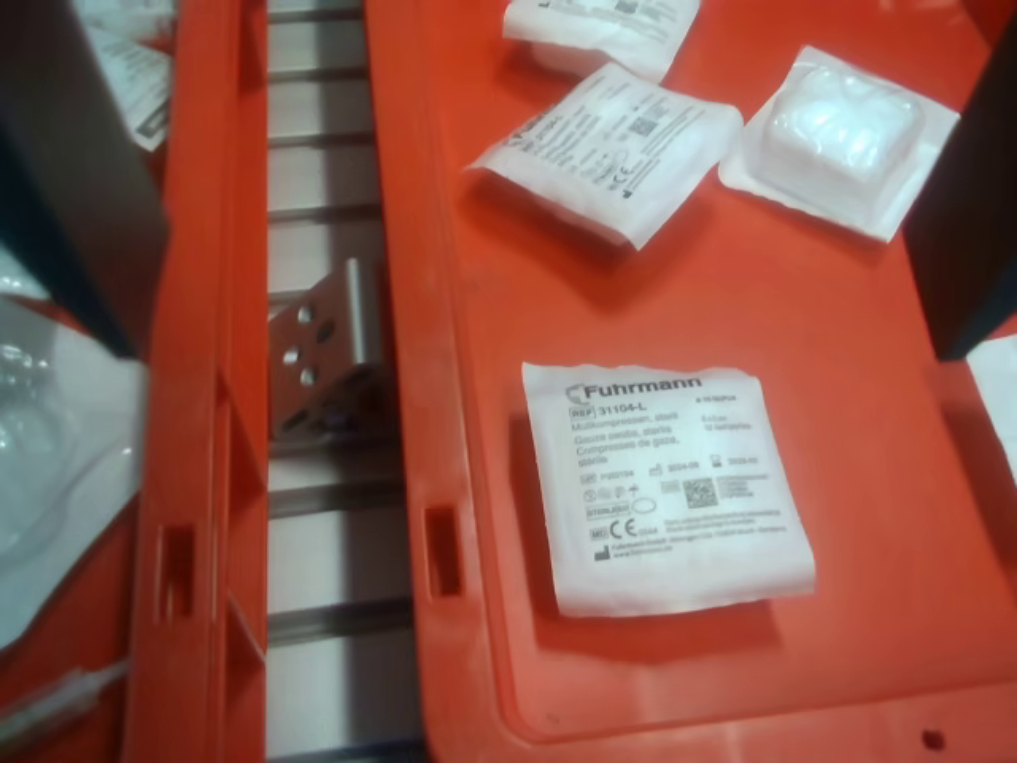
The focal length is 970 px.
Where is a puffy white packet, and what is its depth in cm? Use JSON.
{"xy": [672, 517], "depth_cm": 26.9}
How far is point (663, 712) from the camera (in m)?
0.268
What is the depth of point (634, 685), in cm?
27.2
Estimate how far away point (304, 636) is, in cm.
27.7
